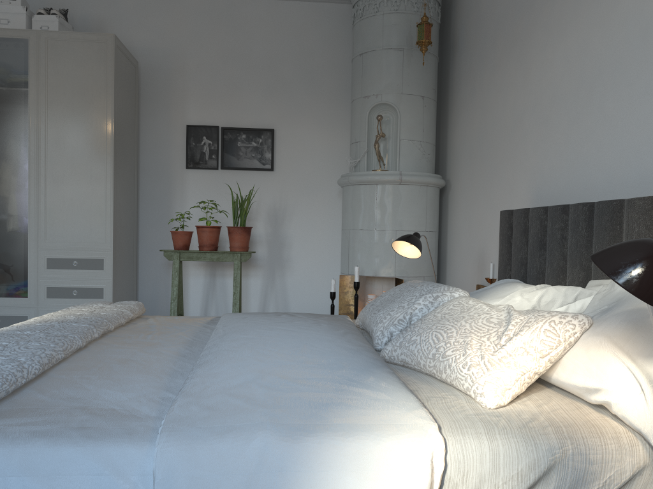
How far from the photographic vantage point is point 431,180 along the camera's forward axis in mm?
3843

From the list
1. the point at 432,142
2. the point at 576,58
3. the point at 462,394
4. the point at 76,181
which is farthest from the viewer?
the point at 432,142

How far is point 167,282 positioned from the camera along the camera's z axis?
447cm

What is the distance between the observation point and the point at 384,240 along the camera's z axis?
3823 mm

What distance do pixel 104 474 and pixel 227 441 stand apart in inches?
8.7

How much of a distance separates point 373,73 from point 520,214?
183 centimetres

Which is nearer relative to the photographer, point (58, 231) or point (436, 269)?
point (58, 231)

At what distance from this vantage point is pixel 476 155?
3.56m

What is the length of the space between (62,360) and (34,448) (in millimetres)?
540

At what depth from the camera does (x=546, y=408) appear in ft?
4.26

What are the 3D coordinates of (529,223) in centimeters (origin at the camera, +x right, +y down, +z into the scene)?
(87, -13, 242)

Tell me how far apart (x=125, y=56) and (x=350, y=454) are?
12.0 feet

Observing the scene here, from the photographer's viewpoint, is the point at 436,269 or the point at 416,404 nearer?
the point at 416,404

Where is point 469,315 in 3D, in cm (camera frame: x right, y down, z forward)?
(40, 17, 158)

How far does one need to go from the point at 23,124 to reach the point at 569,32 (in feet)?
19.1

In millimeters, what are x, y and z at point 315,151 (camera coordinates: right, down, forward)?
(-84, -826, 4526)

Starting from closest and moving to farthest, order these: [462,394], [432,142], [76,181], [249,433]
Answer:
[249,433] → [462,394] → [76,181] → [432,142]

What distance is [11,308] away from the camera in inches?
144

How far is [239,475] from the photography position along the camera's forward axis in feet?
3.34

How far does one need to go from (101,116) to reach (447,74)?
2.47 m

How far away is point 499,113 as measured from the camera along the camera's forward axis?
3192 mm

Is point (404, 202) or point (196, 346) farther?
point (404, 202)

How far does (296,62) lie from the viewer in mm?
4487
